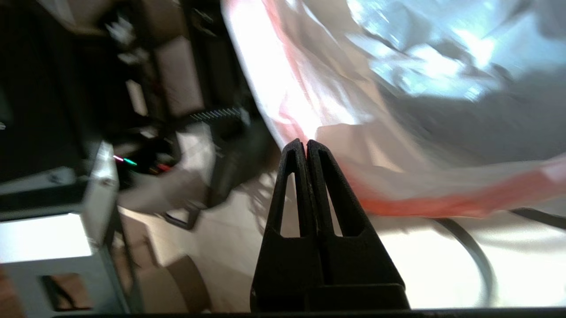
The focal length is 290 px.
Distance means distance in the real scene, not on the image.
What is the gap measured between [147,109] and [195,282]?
90.5cm

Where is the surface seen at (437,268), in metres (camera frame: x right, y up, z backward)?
(0.262, -0.184, -0.485)

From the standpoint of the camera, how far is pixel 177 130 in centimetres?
42.8

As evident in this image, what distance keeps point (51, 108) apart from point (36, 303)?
241mm

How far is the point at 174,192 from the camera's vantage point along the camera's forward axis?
1.793 feet

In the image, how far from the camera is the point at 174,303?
1.095 meters

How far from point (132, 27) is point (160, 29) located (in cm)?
8.1

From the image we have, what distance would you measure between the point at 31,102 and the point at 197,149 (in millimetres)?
199

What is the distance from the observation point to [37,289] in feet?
1.123

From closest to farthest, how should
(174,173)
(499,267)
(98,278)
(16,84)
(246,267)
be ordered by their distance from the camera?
(16,84) → (98,278) → (499,267) → (174,173) → (246,267)

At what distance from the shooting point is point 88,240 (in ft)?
1.041

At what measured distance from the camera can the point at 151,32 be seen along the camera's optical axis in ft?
1.385

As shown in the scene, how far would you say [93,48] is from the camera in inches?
14.64

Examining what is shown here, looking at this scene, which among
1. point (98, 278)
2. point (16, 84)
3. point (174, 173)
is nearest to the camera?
point (16, 84)

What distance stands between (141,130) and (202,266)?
2.754 feet

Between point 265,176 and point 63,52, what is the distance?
495 millimetres

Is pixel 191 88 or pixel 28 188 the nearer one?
pixel 28 188

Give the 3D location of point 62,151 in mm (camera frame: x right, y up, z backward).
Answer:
(-236, 10, -303)

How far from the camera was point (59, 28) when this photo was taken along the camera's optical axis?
30.6 centimetres

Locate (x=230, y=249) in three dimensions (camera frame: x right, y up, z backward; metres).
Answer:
(-0.179, -0.299, -0.962)

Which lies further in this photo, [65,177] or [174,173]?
[174,173]

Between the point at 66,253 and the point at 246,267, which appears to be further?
the point at 246,267

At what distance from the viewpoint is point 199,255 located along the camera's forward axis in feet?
3.693
